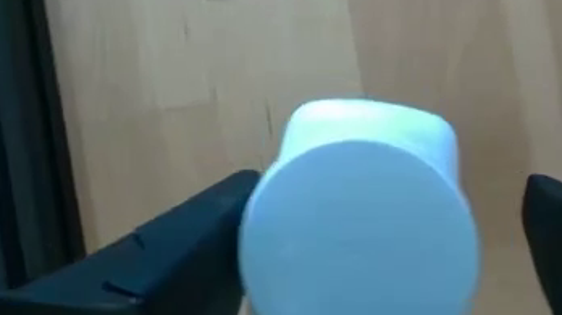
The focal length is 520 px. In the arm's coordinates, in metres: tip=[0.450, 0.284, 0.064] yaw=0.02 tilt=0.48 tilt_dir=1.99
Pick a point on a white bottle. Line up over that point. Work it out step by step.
White bottle: at (364, 235)
Spot straight below the gripper: (395, 197)
Gap right in the image ≈ -0.001 m
Gap up in the image ≈ -0.003 m
Image right, in the arm's axes = (cos(yaw), sin(yaw)) = (cos(0.02), sin(0.02)) = (1.000, 0.020)
Image up, in the arm's axes = (-sin(yaw), cos(yaw)) = (-0.020, 1.000)
Move = gap right × image right + gap up × image up = -0.001 × (1.000, 0.020) + (-0.003) × (-0.020, 1.000) = (-0.001, -0.003) m
New position = tip + move = (0.450, 0.284) + (-0.001, -0.003) = (0.449, 0.281) m
Distance to move = √((-0.001)² + (-0.003)²) = 0.003 m
Lined up before moving (within 0.02 m)? 0.003 < 0.02, so yes
